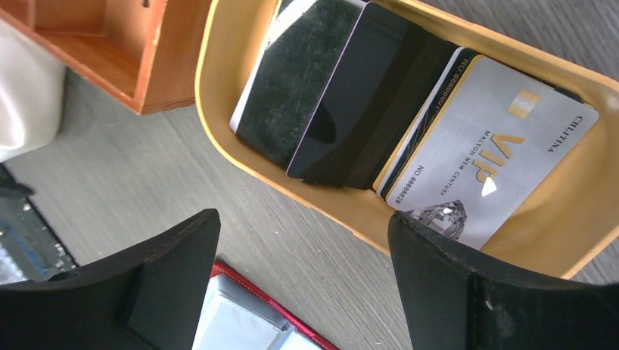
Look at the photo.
<question>i need the depth for pixel (231, 93)
A rough figure will do.</question>
<answer>183 millimetres</answer>
<question>How far from the camera would you say pixel (540, 113) is? A rough figure will do.</question>
<answer>140 millimetres</answer>
<question>Give the depth of pixel (455, 101) relative to the camera. A rough figure will do.</question>
<answer>151 millimetres</answer>
<question>So how far away from us is pixel (601, 48) in this picture? A rough figure will do.</question>
<answer>136 millimetres</answer>
<question>How far away does pixel (576, 34) sit from the point where this was shot? A rough figure will do.</question>
<answer>137 millimetres</answer>
<question>What depth would a depth sensor at the camera report for pixel (14, 135)? A rough figure will do.</question>
<answer>254 millimetres</answer>
<question>How far is pixel (269, 95) from me, looking through this camera? A rough figure will do.</question>
<answer>165 millimetres</answer>
